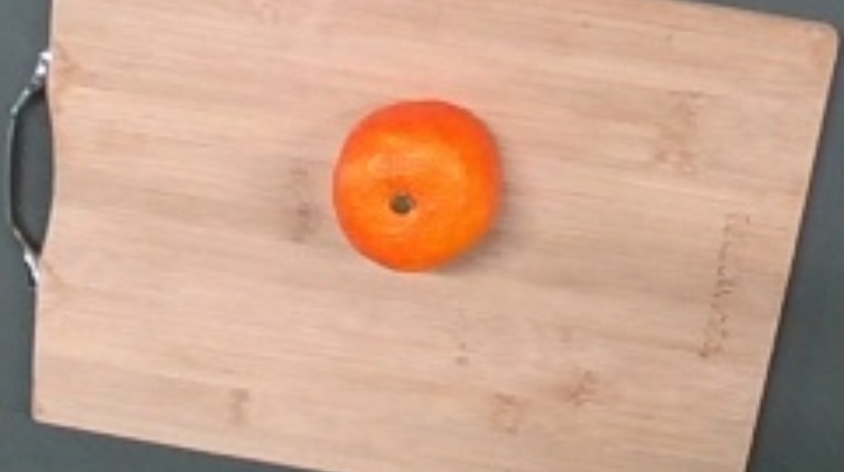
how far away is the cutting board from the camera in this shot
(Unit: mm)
Around 606 millimetres.

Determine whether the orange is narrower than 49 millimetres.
No.

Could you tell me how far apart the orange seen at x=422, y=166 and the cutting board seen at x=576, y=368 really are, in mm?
Around 134 millimetres.

